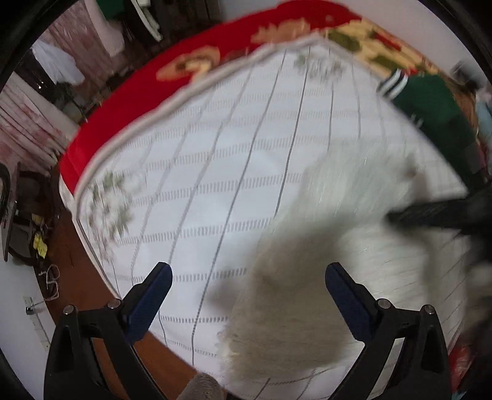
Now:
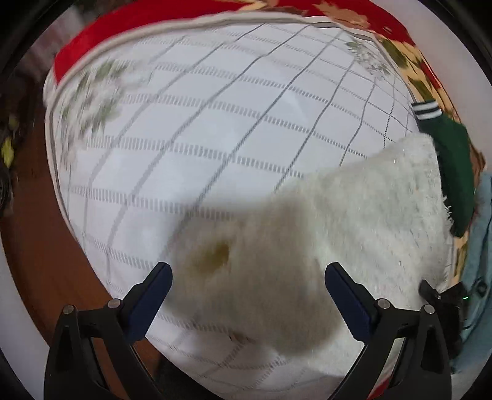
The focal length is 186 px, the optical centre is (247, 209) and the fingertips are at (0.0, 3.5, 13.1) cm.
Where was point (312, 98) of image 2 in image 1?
[277, 142]
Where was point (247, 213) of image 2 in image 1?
[250, 265]
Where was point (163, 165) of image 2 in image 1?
[179, 249]
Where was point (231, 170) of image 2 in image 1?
[228, 238]
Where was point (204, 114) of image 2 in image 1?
[195, 200]
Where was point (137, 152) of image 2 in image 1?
[158, 244]
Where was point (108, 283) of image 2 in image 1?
[165, 339]
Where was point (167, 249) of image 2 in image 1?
[199, 306]
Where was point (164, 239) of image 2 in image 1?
[195, 300]
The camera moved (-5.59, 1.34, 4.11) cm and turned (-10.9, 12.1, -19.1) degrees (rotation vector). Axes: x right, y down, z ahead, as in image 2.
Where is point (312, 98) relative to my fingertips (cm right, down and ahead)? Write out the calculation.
Match in image 1: (277, 142)
Lens distortion: too large to triangulate
Depth by eye ≈ 20.1 cm
Right of the camera ≈ 8.5 cm
Down from the camera ≈ -14.6 cm
Offset = (right, down, depth) − fingertips = (8.5, -14.6, 20.1) − (0.0, 3.5, 13.1) = (8.5, -18.1, 7.0) cm
Between the fingers? no
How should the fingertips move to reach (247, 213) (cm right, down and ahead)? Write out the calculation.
Match in image 1: (250, 265)
Lens distortion: small
With the camera's turn undone = (250, 265) rotated by (10.9, -12.1, 19.1) degrees = (199, 221)
Shift in x = 199 − 247 = -48 px
Pixels from centre = 199 − 247 = -48 px
Depth = (focal length × move right − pixels from centre × move ahead) ÷ shift = (186 × (-5.59) − (-48) × 4.11) ÷ (-48) = (-1039.74 − (-197.28)) ÷ (-48) = -842.46 ÷ (-48) = 17.6 cm
Right of the camera = (x − centre x) × depth ÷ focal length = (247 − 247) × 17.6 ÷ 186 = 0.0 cm
Down from the camera = (y − centre y) × depth ÷ focal length = (213 − 209) × 17.6 ÷ 186 = 0.4 cm
Offset = (right, down, depth) − fingertips = (0.0, 0.4, 17.6) − (0.0, 3.5, 13.1) = (0.0, -3.1, 4.5) cm
Between the fingers? no
